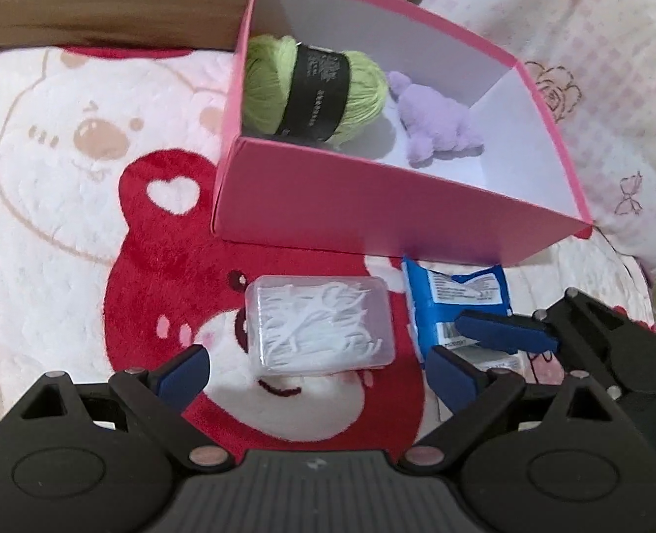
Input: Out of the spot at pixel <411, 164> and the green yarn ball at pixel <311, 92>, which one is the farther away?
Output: the spot at pixel <411, 164>
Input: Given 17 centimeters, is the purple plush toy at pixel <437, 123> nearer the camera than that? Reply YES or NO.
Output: NO
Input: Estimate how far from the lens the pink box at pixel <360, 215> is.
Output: about 21.8 centimeters
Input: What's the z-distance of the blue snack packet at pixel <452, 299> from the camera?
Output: about 26.4 centimeters
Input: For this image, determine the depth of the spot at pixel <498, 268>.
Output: about 31.6 centimeters
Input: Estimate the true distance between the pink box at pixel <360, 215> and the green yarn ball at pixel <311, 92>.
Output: about 9.5 centimeters
